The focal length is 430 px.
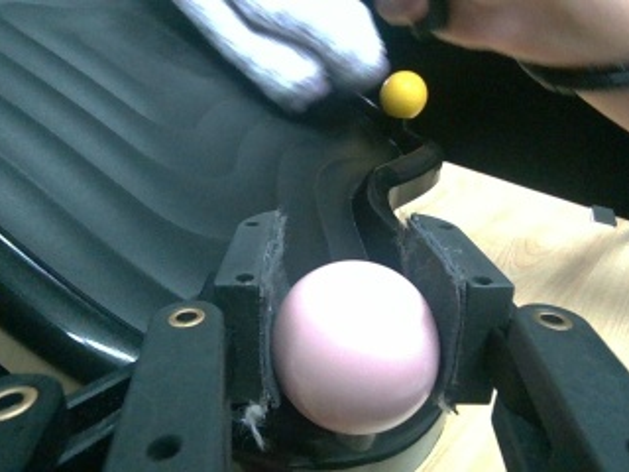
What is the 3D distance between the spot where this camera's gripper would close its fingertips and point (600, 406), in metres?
0.07

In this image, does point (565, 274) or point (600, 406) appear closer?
point (600, 406)

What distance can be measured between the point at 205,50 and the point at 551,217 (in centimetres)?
39.1

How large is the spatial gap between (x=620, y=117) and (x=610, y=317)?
146 mm

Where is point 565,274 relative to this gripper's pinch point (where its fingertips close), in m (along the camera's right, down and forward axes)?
(0.205, 0.025, 0.250)

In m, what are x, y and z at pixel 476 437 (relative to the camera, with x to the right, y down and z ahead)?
(0.082, 0.102, 0.216)

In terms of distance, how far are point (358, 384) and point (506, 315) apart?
1.13 inches

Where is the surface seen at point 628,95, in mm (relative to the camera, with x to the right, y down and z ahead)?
(184, -83, 253)

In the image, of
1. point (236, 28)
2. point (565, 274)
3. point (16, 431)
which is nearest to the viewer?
point (16, 431)

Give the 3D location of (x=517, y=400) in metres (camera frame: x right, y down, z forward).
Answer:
(0.032, 0.026, 0.068)

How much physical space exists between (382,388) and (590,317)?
308 millimetres

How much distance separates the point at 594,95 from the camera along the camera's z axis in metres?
0.26

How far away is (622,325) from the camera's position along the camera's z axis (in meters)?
0.31

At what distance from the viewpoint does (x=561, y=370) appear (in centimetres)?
6.0

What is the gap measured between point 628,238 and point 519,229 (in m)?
0.11

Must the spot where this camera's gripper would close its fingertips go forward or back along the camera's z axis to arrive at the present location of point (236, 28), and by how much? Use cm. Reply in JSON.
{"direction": "forward", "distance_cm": 17.1}

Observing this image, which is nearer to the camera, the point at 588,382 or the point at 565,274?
the point at 588,382

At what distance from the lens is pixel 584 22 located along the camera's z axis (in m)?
0.24

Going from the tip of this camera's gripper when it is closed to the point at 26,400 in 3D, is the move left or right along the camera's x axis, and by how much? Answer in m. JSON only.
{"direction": "left", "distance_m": 0.046}

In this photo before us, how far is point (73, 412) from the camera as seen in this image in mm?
62

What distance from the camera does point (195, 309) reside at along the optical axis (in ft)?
0.24

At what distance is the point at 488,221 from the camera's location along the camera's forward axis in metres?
0.44

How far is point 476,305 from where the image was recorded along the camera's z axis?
2.98 inches

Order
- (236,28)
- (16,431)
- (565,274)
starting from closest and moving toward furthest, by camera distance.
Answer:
(16,431) → (236,28) → (565,274)

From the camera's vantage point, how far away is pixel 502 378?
0.240 feet

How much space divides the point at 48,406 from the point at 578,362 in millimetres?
73
